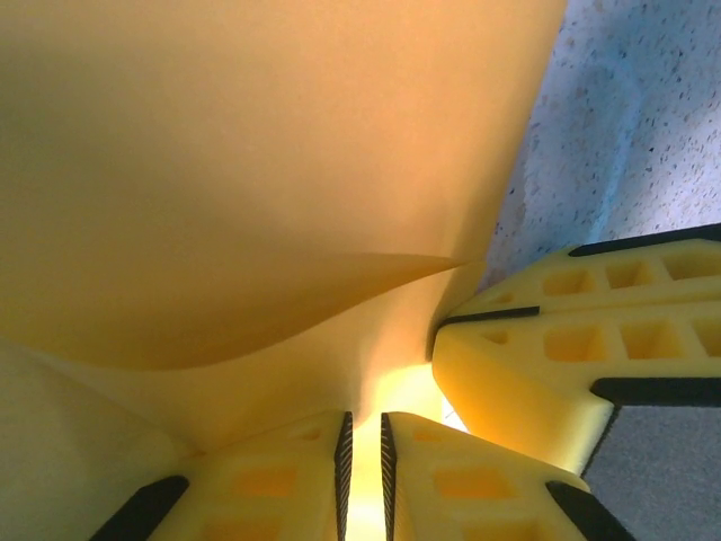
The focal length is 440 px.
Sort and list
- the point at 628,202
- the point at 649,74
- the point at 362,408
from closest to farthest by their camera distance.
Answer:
1. the point at 362,408
2. the point at 649,74
3. the point at 628,202

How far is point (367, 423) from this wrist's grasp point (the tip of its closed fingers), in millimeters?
3

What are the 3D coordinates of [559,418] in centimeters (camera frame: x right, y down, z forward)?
(3.2, 2.4, 7.0)

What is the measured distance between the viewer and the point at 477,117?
0.262 ft

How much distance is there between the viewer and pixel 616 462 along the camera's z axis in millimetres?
69

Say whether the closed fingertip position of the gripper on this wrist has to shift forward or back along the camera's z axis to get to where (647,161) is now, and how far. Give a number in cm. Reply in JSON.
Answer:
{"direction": "forward", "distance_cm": 4.4}

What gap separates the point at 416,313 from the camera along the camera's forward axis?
0.090m

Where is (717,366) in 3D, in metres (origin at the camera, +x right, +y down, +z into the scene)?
(0.053, 0.014, 0.065)

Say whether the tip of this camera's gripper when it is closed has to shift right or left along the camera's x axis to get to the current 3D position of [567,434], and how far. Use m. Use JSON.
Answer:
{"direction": "right", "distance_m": 0.032}

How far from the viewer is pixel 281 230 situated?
6.3cm

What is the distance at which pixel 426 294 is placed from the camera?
0.295 ft

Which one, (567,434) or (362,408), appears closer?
(567,434)

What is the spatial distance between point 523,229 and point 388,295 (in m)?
0.045

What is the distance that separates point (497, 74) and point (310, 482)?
2.96 inches

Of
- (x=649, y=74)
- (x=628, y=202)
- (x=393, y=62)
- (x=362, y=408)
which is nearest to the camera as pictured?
(x=393, y=62)

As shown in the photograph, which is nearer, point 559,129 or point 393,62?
point 393,62

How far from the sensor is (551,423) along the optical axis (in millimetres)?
72

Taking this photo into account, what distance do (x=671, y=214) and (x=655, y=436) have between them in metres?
0.144

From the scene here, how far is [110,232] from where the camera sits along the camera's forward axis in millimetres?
49

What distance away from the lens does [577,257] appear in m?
0.102

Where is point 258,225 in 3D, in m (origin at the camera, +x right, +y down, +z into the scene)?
(-0.014, -0.006, 0.060)

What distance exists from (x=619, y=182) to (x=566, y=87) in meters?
0.050

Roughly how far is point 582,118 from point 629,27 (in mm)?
22

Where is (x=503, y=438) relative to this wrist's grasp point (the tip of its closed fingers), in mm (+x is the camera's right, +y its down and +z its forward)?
(26, -2, -9)

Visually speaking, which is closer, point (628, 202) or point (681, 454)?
point (681, 454)

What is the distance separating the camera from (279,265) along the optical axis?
0.065 metres
